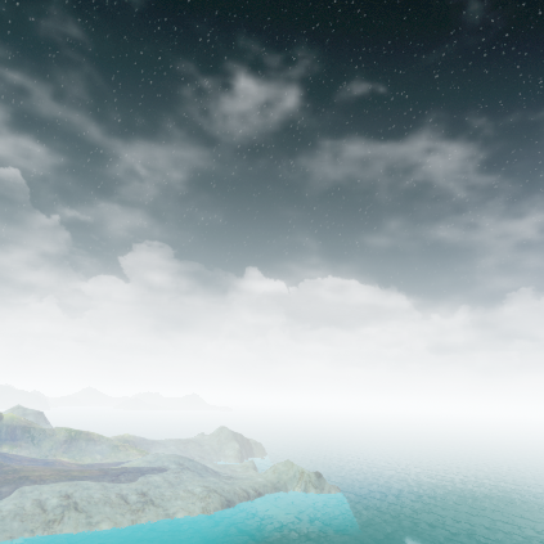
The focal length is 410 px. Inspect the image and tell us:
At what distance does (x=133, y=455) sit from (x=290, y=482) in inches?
1039

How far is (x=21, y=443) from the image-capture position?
63521 mm

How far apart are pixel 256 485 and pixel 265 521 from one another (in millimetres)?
4975

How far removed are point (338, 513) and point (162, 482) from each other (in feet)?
78.8

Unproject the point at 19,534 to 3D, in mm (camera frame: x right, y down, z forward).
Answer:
(-21876, 23333, 35784)

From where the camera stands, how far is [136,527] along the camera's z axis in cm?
3933

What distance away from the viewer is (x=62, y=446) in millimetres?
65103

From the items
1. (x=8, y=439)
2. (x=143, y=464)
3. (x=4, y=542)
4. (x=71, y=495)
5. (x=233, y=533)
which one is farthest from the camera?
(x=8, y=439)

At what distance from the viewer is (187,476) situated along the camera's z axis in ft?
170

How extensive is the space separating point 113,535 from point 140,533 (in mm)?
2484

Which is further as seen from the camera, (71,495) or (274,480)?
(274,480)

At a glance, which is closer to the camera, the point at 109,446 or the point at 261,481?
the point at 261,481

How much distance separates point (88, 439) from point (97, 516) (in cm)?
3198

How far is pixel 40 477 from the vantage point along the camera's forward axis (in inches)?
1733

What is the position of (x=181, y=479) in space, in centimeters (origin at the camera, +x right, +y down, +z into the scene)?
(-1114, 2664, 5072)

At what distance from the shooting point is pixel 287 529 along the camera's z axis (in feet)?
170

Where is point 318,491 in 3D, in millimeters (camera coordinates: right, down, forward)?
(6772, 31798, 55567)

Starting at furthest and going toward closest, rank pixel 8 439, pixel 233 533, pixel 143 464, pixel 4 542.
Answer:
pixel 8 439 > pixel 143 464 > pixel 233 533 > pixel 4 542

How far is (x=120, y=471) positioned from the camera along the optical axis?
5062 centimetres

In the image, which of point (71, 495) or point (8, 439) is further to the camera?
point (8, 439)

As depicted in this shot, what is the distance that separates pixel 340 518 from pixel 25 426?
51.0 m

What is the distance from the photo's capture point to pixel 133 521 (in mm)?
40114

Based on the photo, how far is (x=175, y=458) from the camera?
57.1 m
